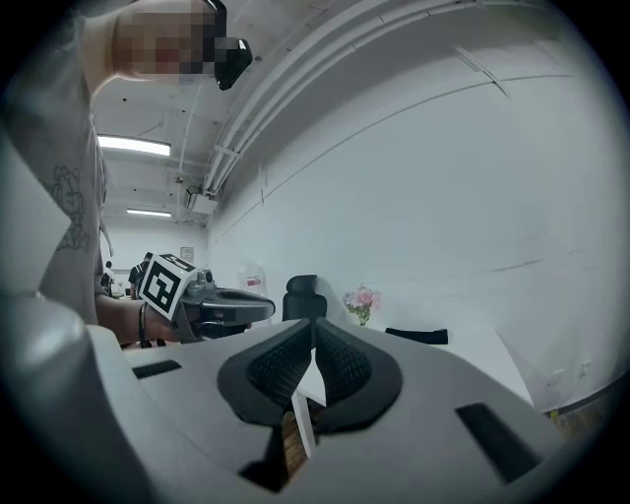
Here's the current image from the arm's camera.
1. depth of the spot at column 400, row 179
29.3 inches
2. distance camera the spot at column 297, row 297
45.6 inches
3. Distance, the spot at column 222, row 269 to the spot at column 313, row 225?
108.8 inches
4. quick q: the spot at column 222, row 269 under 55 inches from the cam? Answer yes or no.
no
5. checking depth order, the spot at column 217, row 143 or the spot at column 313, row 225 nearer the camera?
the spot at column 313, row 225
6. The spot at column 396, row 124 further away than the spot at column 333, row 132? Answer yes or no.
no
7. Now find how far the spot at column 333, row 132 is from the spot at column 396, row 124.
20.7 inches
